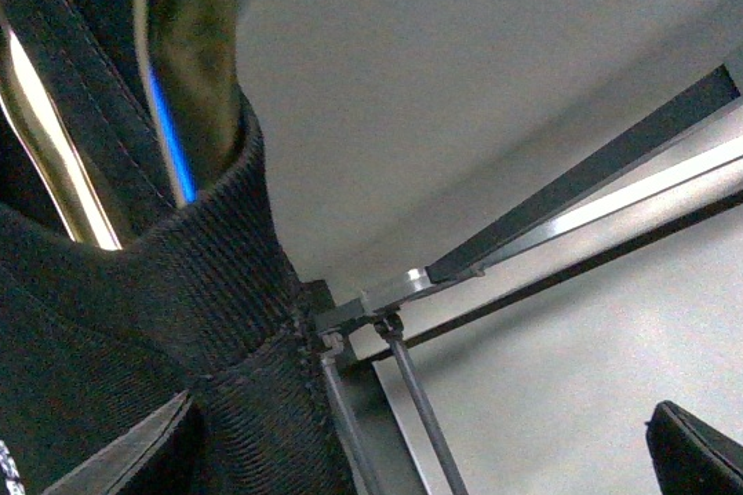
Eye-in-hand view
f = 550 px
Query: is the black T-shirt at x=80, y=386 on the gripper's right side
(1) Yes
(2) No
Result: 2
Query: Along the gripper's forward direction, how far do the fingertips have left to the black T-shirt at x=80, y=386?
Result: 1.7 cm.
